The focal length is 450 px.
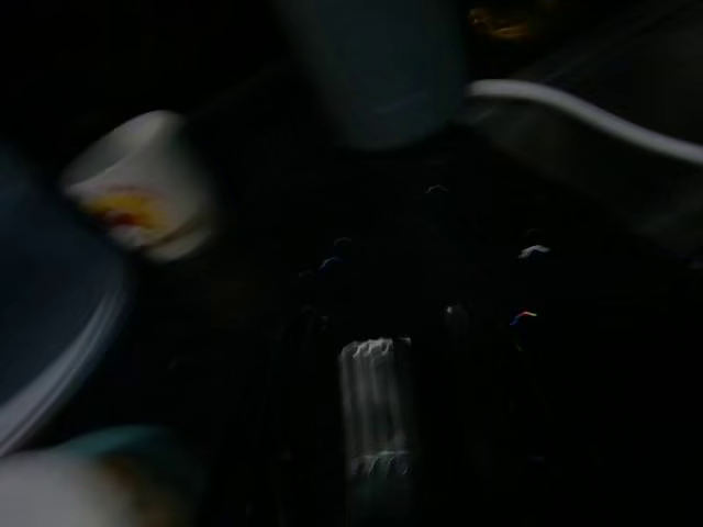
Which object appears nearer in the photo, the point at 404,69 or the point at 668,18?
the point at 404,69

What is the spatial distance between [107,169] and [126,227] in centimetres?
4.3

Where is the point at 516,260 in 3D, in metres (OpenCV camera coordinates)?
(0.073, 0.000, 0.200)

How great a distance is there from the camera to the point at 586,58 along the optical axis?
1.147 ft

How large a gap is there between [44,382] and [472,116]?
1.082ft

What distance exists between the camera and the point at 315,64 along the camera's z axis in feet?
0.913

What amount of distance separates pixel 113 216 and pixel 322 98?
0.157 metres

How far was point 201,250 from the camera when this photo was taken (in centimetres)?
31.9

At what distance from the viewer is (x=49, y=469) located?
133 millimetres

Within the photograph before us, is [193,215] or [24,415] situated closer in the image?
[24,415]

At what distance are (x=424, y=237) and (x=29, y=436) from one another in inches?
9.36

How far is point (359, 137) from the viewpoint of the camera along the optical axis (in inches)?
12.16

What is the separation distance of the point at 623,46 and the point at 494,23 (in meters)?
0.104

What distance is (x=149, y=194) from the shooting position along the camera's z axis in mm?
284

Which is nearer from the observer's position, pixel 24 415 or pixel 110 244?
pixel 24 415

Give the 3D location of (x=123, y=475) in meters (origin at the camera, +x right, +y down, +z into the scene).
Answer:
(-0.073, 0.068, 0.140)

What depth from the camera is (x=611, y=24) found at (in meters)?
0.357

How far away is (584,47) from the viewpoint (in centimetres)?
35.2

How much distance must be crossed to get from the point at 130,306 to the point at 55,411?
7.6cm

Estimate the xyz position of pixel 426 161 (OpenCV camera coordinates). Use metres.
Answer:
(0.047, -0.064, 0.293)

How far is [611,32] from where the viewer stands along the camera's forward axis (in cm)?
35.5
